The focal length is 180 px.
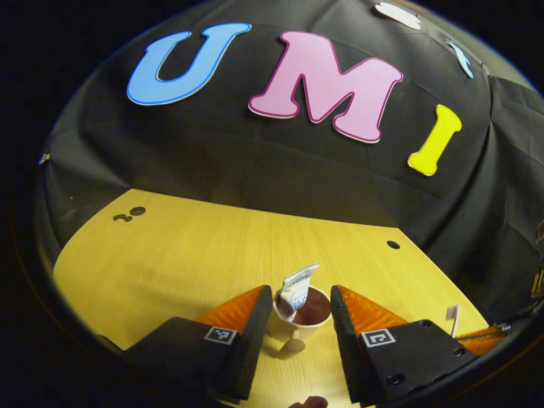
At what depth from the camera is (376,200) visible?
20.98 inches

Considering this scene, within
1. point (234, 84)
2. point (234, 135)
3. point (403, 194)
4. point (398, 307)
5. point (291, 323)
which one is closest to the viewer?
point (291, 323)

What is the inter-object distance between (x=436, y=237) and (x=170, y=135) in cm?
113.4

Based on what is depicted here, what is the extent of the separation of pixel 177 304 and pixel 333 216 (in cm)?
52.7

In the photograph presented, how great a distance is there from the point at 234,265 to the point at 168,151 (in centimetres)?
37.9

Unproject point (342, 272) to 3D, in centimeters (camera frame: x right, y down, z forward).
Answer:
(15.8, 18.3, 36.8)

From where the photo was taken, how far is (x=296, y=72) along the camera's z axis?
305 millimetres

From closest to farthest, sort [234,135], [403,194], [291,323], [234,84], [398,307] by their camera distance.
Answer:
[291,323] < [398,307] < [234,84] < [234,135] < [403,194]

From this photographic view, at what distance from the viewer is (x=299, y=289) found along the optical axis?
189 millimetres

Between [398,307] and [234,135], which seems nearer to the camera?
[398,307]

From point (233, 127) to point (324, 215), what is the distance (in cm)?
40.8

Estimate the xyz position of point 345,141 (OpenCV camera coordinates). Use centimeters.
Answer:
(18.3, -18.6, 41.3)

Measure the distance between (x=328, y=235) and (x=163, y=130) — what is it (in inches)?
22.88

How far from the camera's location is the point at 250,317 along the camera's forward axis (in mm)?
91

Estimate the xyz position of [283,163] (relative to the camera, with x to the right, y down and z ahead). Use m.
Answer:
(0.028, -0.119, 0.459)

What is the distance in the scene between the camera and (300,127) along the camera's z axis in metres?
0.394

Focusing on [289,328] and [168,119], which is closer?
[289,328]

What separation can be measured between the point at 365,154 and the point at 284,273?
1.326 ft

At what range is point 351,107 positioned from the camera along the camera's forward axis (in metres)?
0.354

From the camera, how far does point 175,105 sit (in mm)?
340

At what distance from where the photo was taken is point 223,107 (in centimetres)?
36.0

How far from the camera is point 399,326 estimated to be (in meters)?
0.055
